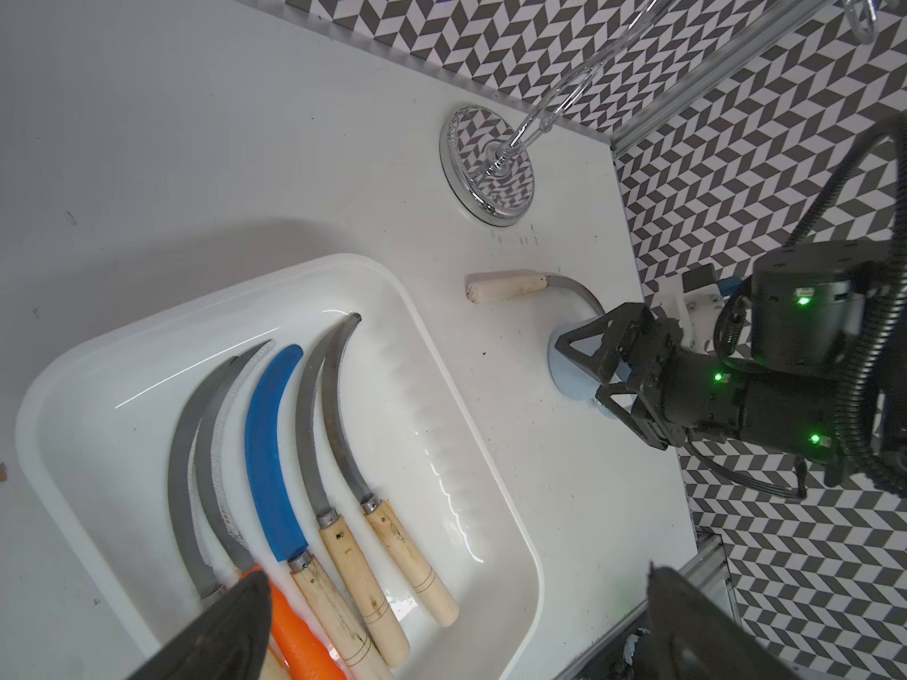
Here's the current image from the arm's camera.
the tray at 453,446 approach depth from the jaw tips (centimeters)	23.8
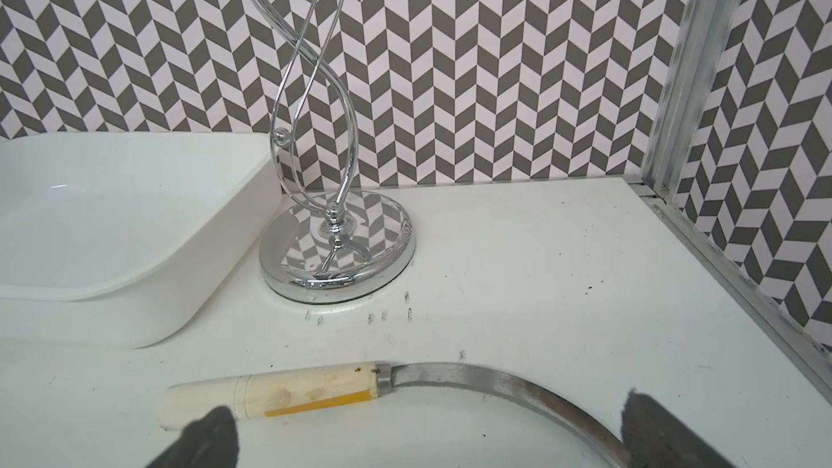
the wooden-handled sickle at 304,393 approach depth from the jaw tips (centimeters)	9.0
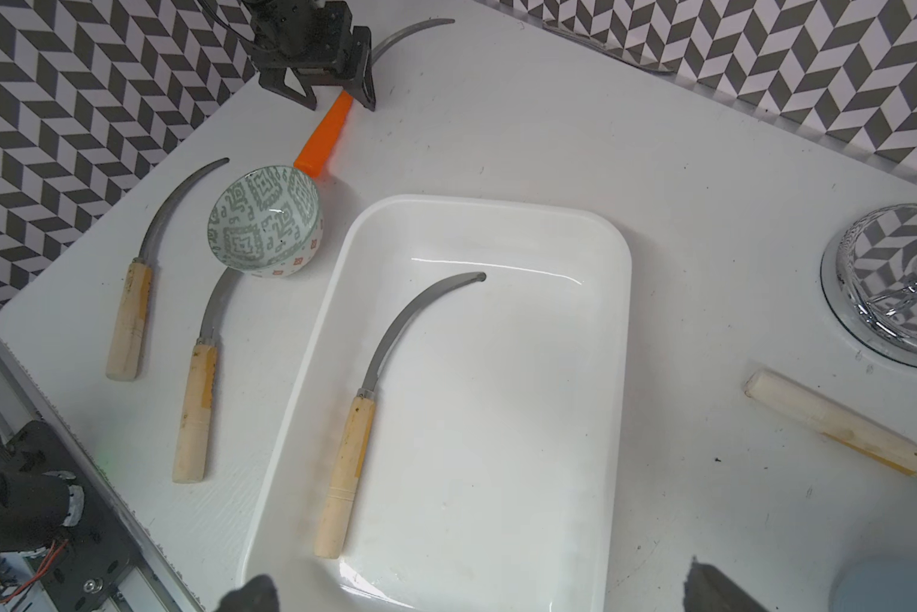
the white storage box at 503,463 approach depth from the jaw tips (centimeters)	20.8
